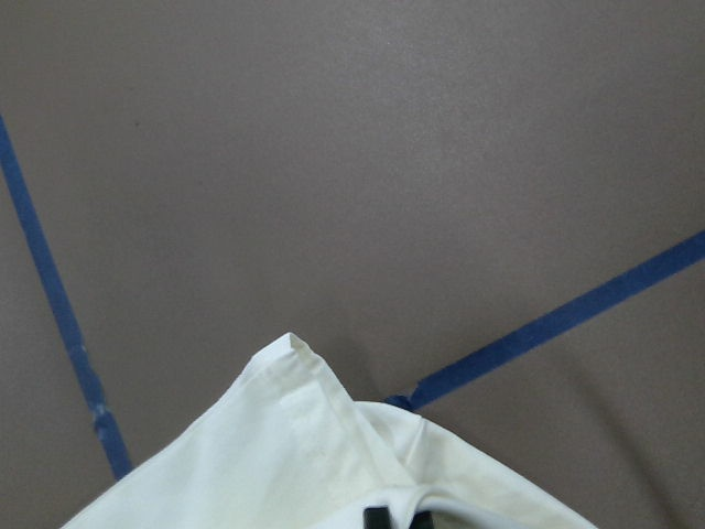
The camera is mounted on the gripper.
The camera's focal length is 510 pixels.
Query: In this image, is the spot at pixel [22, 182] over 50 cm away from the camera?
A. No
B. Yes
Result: A
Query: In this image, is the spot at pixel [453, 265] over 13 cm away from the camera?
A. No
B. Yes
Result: B
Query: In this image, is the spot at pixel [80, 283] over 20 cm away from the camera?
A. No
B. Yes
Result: B
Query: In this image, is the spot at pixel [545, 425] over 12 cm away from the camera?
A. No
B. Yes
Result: B
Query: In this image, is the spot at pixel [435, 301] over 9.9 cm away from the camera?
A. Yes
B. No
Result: A
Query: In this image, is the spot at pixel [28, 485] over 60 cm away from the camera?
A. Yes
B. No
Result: B
